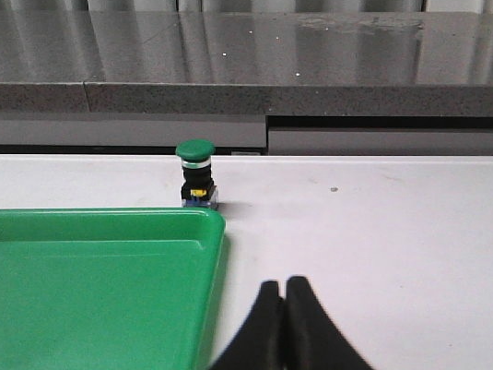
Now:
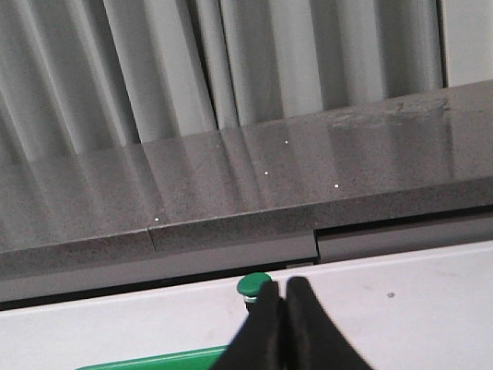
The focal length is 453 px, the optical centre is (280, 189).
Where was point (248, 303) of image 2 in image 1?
[187, 168]
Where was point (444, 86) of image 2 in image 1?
[422, 10]
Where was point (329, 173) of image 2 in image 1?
[292, 62]
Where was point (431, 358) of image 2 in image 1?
[364, 245]
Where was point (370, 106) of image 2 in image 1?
[345, 15]
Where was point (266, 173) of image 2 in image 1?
[224, 54]
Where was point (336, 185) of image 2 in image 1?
[297, 74]
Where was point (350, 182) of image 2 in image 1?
[313, 73]
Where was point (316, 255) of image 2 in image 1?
[264, 145]
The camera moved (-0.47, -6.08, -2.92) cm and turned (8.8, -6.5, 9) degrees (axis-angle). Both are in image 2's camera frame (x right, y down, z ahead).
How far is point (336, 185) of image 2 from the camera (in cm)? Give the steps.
Match in image 1: (297, 74)
Lens distortion: small
With the camera's turn undone = (297, 74) rotated by (-8.8, 6.5, -9) degrees = (335, 140)
Disparity in y = 140 - 185 = -45 px
Pixels from centre = 140 - 189 = -49 px
Depth = (focal length * move down - pixels from centre * move ahead) / disparity = (453 * (-6.08) - (-49) * (-2.92)) / (-45) = (-2754.24 - 143.08) / (-45) = -2897.32 / (-45) = 64.4 cm
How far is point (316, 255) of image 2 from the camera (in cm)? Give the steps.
Match in image 1: (264, 145)
Lens distortion: small
With the camera's turn undone = (264, 145) rotated by (-8.8, 6.5, -9) degrees = (314, 214)
Disparity in y = 214 - 255 = -41 px
Pixels from centre = 214 - 189 = 25 px
Depth = (focal length * move down - pixels from centre * move ahead) / disparity = (453 * (-6.08) - 25 * (-2.92)) / (-41) = (-2754.24 - (-73)) / (-41) = -2681.24 / (-41) = 65.4 cm
